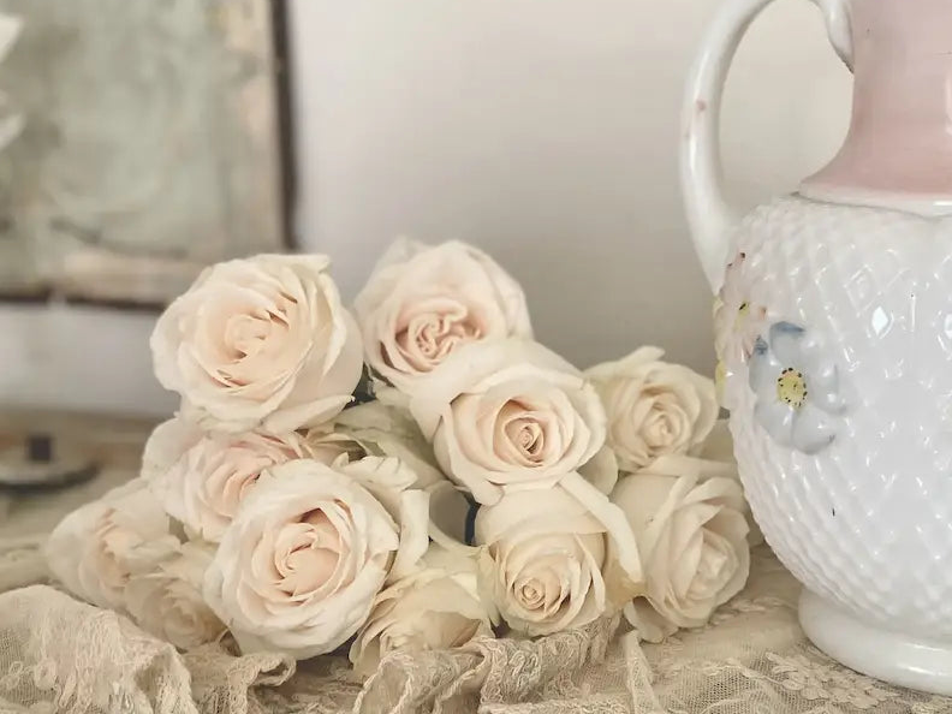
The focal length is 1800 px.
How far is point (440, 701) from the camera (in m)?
0.552
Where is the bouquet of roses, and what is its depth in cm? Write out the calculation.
Position in the image: (408, 475)
Edge pixels: (75, 511), (739, 486)
Apparent span = √((739 − 75)² + (511 − 486)²) = 664 px
Physical span ≈ 22.2 cm
Distance from the camera = focal length × physical span / apparent span = 1800 × 22.2 / 664 = 60.2 cm
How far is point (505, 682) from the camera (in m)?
0.562
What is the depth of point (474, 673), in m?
0.562
